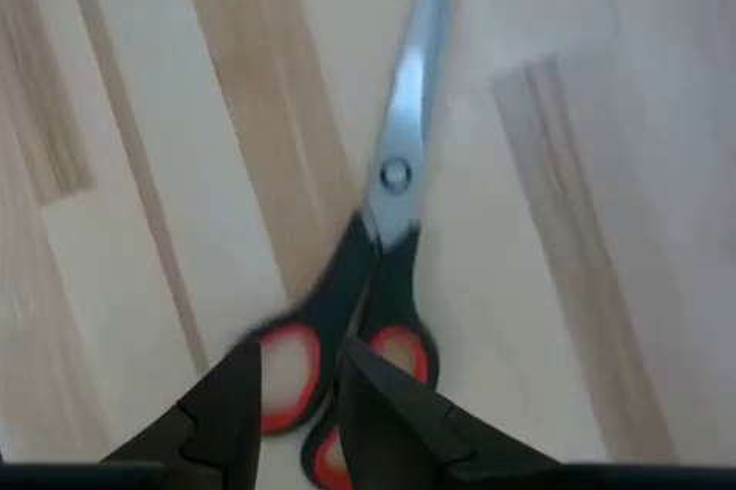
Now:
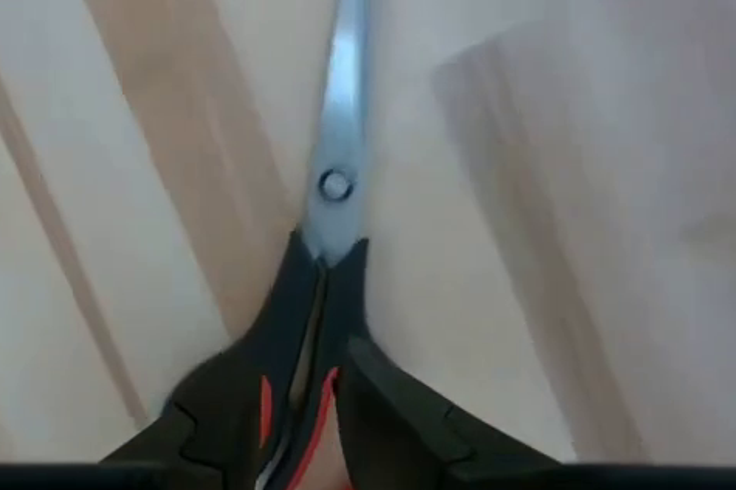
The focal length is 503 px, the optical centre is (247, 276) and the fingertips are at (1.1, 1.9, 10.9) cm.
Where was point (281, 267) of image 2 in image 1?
[340, 243]
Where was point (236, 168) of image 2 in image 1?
[309, 153]
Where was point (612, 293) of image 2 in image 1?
[648, 295]
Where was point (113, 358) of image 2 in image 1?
[186, 313]
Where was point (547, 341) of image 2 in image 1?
[581, 334]
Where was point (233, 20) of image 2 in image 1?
[318, 23]
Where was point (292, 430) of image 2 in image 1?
[334, 392]
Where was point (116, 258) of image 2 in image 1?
[198, 225]
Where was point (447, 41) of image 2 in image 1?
[509, 52]
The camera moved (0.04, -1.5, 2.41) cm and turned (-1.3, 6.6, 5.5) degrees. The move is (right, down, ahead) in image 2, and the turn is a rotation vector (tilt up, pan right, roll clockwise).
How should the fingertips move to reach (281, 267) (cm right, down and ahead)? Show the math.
Match in image 1: (340, 243)
Lens distortion: small
With the camera's turn undone = (340, 243) rotated by (1.3, -6.6, -5.5) degrees = (277, 226)
Disparity in y = 226 − 267 = -41 px
Pixels from centre = 226 − 276 = -50 px
Depth = (focal length × move down − pixels from centre × move ahead) / disparity = (503 × (-1.5) − (-50) × 2.41) / (-41) = (-754.5 − (-120.5)) / (-41) = -634 / (-41) = 15.5 cm
Right of the camera = (x − centre x) × depth / focal length = (281 − 247) × 15.5 / 503 = 1.0 cm
Down from the camera = (y − centre y) × depth / focal length = (267 − 276) × 15.5 / 503 = -0.3 cm
Offset = (right, down, depth) − fingertips = (1.0, -0.3, 15.5) − (1.1, 1.9, 10.9) = (-0.1, -2.2, 4.6) cm
Is that point where the fingertips would close? no
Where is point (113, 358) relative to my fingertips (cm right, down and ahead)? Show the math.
Match in image 1: (186, 313)
Lens distortion: small
With the camera's turn undone = (186, 313) rotated by (1.3, -6.6, -5.5) degrees = (130, 311)
Disparity in y = 311 − 358 = -47 px
Pixels from centre = 311 − 276 = 35 px
Depth = (focal length × move down − pixels from centre × move ahead) / disparity = (503 × (-1.5) − 35 × 2.41) / (-47) = (-754.5 − 84.35) / (-47) = -838.85 / (-47) = 17.8 cm
Right of the camera = (x − centre x) × depth / focal length = (113 − 247) × 17.8 / 503 = -4.7 cm
Down from the camera = (y − centre y) × depth / focal length = (358 − 276) × 17.8 / 503 = 2.9 cm
Offset = (right, down, depth) − fingertips = (-4.7, 2.9, 17.8) − (1.1, 1.9, 10.9) = (-5.8, 1.0, 6.9) cm
Is that point where the fingertips would close? no
